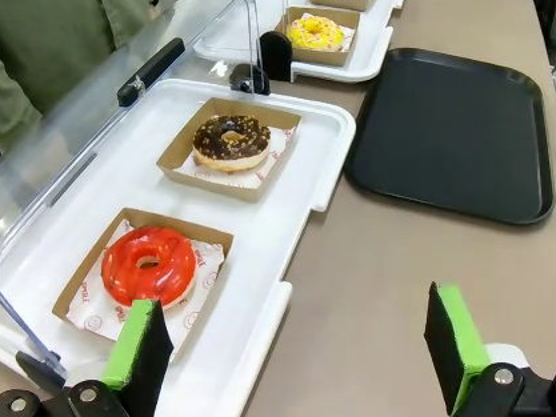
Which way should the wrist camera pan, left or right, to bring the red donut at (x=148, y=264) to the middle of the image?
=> left
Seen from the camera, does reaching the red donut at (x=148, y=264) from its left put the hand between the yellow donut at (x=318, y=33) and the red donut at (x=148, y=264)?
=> no
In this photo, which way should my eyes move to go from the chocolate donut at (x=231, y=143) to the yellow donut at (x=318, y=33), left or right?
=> right
